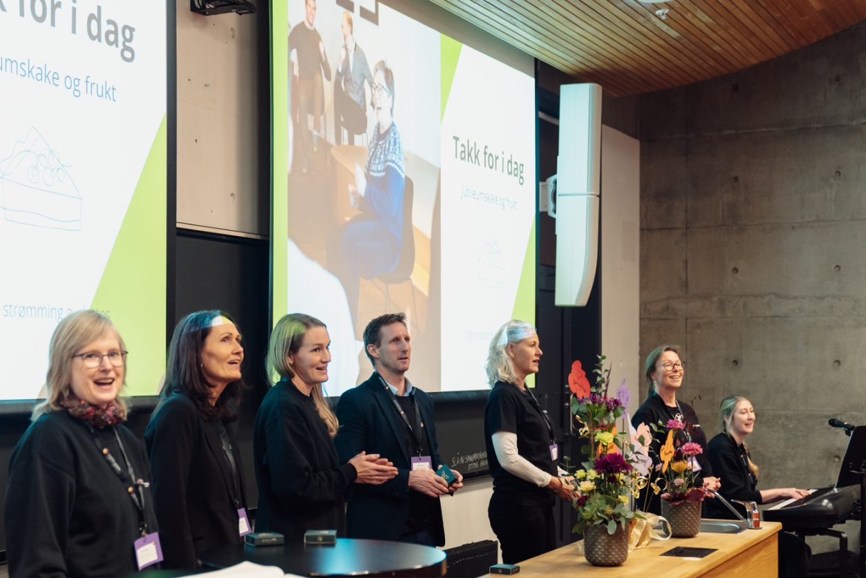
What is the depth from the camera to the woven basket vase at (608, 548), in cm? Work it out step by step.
Edges: (583, 544), (628, 544)
Actual span across the view ≈ 14.3 cm
Span in pixels = 628 - 583 = 45 px
Focal length ≈ 1120 px
Depth = focal length · actual span / span in pixels = 1120 · 14.3 / 45 = 355.9 cm
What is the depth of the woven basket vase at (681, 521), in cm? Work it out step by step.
Edges: (661, 512), (701, 512)
Actual span across the view ≈ 15.0 cm
Span in pixels = 701 - 661 = 40 px
Depth = focal length · actual span / span in pixels = 1120 · 15.0 / 40 = 420.0 cm
